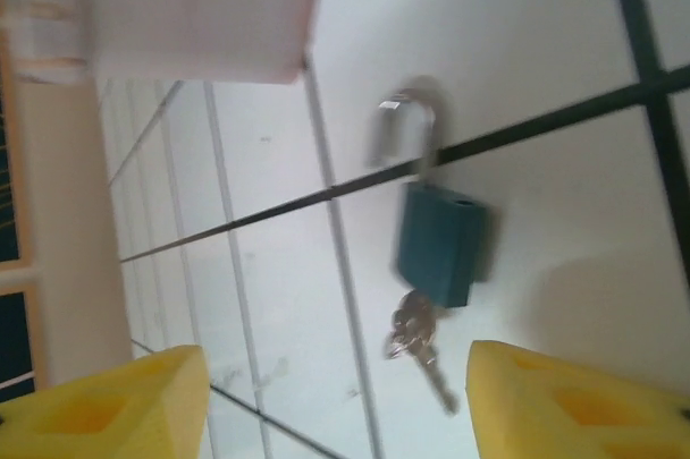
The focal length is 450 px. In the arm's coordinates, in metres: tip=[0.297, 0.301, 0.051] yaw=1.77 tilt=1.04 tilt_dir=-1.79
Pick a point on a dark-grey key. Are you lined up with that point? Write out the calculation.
Dark-grey key: pixel (423, 346)
Spot straight below the gripper: (462, 326)
Error right in the image ≈ -0.012 m
Error up in the image ≈ -0.010 m
Image right, in the arm's axes = (cos(yaw), sin(yaw)) = (cos(1.77), sin(1.77)) = (-0.198, 0.980)
Image up, in the arm's axes = (-sin(yaw), cos(yaw)) = (-0.980, -0.198)
Move = error right × image right + error up × image up = -0.012 × (-0.198, 0.980) + (-0.010) × (-0.980, -0.198) = (0.012, -0.010) m
Target = tip + move = (0.297, 0.301) + (0.012, -0.010) = (0.309, 0.291) m
Length of the move = √(0.012² + (-0.010)²) = 0.016 m
Lined up (within 0.02 m)? 0.016 < 0.02, so yes
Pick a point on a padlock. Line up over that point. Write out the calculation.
Padlock: pixel (442, 244)
Spot straight below the gripper: (462, 326)
Error right in the image ≈ 0.002 m
Error up in the image ≈ 0.023 m
Image right, in the arm's axes = (cos(yaw), sin(yaw)) = (cos(1.77), sin(1.77)) = (-0.198, 0.980)
Image up, in the arm's axes = (-sin(yaw), cos(yaw)) = (-0.980, -0.198)
Move = error right × image right + error up × image up = 0.002 × (-0.198, 0.980) + 0.023 × (-0.980, -0.198) = (-0.023, -0.003) m
Target = tip + move = (0.297, 0.301) + (-0.023, -0.003) = (0.274, 0.298) m
Length of the move = √((-0.023)² + (-0.003)²) = 0.023 m
Lined up to begin with (within 0.02 m)? 0.023 ≥ 0.02, so no
